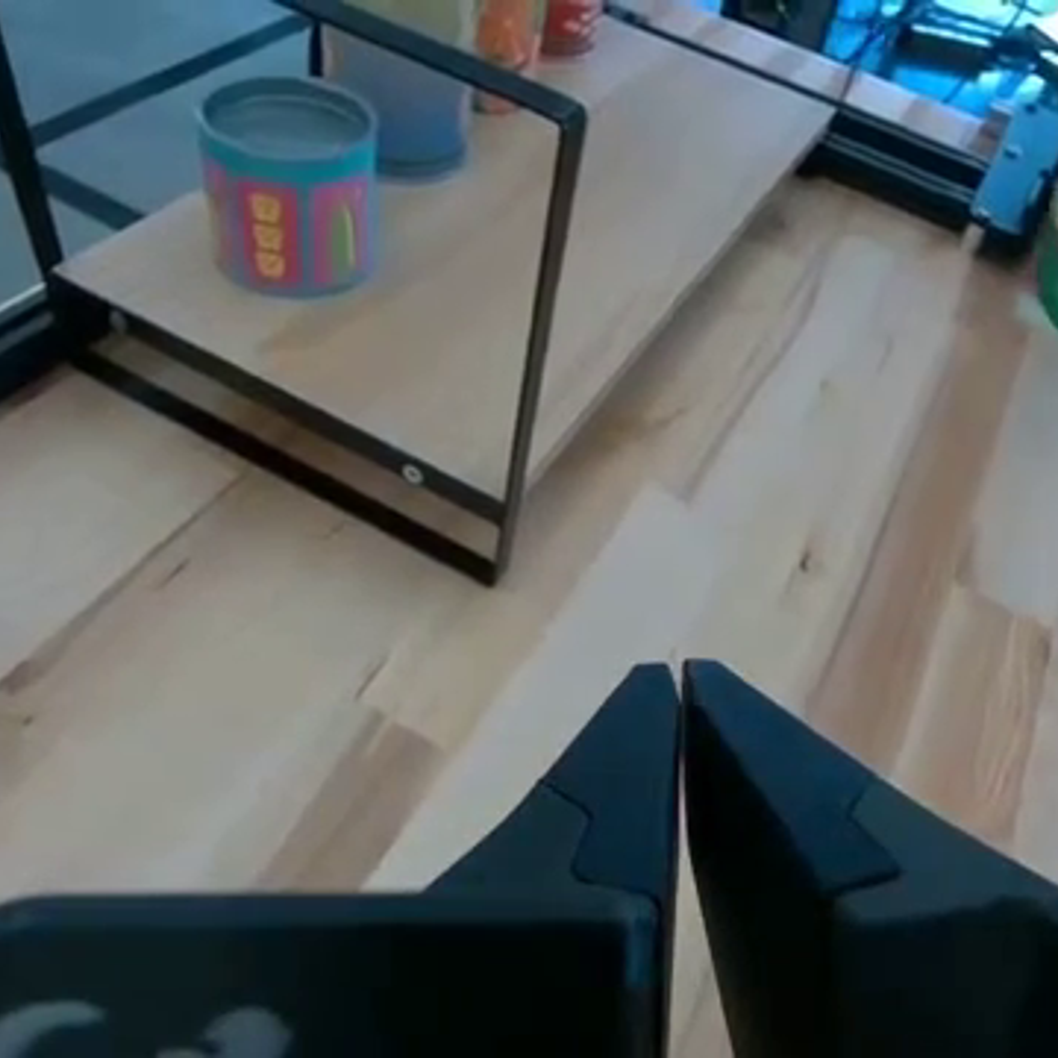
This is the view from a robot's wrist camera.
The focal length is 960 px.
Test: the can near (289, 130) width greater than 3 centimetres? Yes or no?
Yes.
